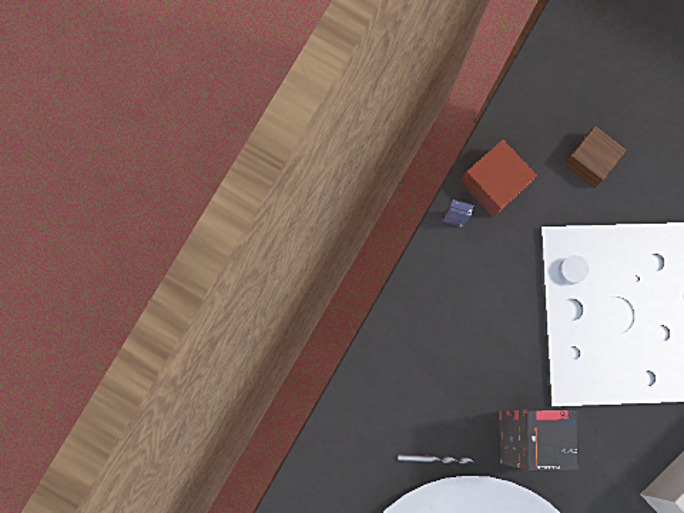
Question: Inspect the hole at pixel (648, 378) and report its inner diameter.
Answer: Roughly 1.4 cm

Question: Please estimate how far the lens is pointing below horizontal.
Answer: Roughly 82 degrees

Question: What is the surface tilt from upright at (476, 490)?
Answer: Roughly 72 degrees

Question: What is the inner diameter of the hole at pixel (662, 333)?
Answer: Roughly 1.5 cm

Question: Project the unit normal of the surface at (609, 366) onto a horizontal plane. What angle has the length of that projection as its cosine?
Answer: Roughly 90 degrees

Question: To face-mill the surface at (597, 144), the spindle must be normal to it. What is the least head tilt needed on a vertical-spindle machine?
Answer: Roughly 0 degrees

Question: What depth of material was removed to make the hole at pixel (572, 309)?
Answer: Roughly 0.9 cm

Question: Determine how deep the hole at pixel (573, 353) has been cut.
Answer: Roughly 0.6 cm

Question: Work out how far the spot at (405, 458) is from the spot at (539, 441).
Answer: Roughly 15.8 cm

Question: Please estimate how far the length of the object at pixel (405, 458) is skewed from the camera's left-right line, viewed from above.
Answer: Roughly 3 degrees

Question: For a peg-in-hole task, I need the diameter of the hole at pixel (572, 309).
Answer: Roughly 2.0 cm

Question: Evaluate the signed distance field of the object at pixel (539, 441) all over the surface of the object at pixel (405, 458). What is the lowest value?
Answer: Roughly 2.1 cm

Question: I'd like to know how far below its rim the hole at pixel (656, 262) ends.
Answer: Roughly 0.7 cm

